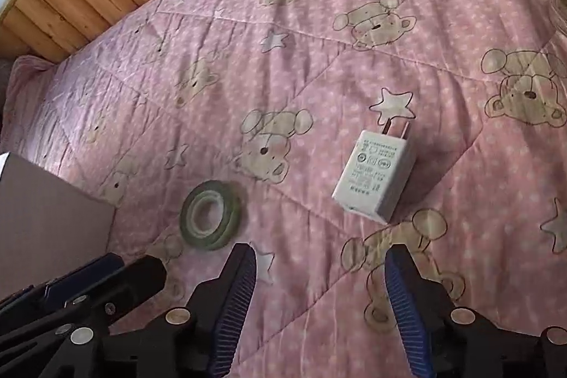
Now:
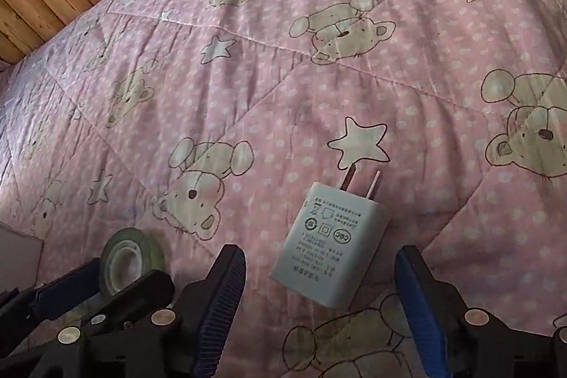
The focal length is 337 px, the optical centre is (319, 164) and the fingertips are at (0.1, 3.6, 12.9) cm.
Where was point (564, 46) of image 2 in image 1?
[550, 29]
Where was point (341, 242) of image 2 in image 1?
[383, 168]
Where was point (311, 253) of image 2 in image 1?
[363, 176]
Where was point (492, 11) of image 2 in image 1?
[490, 4]
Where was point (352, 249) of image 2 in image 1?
[392, 172]
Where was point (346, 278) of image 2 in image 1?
[388, 193]
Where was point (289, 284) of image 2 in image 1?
[347, 202]
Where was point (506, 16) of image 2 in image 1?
[501, 8]
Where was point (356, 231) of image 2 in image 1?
[394, 160]
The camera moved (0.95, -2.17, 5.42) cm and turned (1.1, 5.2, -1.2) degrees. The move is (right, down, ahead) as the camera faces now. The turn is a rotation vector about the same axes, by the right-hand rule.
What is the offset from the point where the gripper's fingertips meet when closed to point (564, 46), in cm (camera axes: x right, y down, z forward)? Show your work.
Match in image 1: (550, 29)
Lens distortion: too large to triangulate
Depth ≈ 13.8 cm
Right of the camera ≈ 13.3 cm
Down from the camera ≈ -6.4 cm
Offset = (right, down, depth) − fingertips = (13.3, -6.4, 13.8) − (0.1, 3.6, 12.9) = (13.2, -10.0, 0.9) cm
Is that point where the fingertips would close? no
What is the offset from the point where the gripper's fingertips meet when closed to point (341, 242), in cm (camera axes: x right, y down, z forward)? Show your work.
Match in image 1: (383, 168)
Lens distortion: small
Without the rotation = (383, 168) rotated by (-1.1, -5.2, 1.2) degrees = (352, 175)
Shift in y = 175 − 242 = -67 px
Pixels from centre = 175 − 164 = 11 px
Depth = (focal length × move down − pixels from centre × move ahead) ÷ shift = (337 × (-2.17) − 11 × 5.42) ÷ (-67) = (-731.29 − 59.62) ÷ (-67) = -790.91 ÷ (-67) = 11.8 cm
Right of the camera = (x − centre x) × depth ÷ focal length = (341 − 319) × 11.8 ÷ 337 = 0.8 cm
Down from the camera = (y − centre y) × depth ÷ focal length = (242 − 164) × 11.8 ÷ 337 = 2.7 cm
Offset = (right, down, depth) − fingertips = (0.8, 2.7, 11.8) − (0.1, 3.6, 12.9) = (0.7, -0.9, -1.1) cm
Is that point where the fingertips would close? maybe
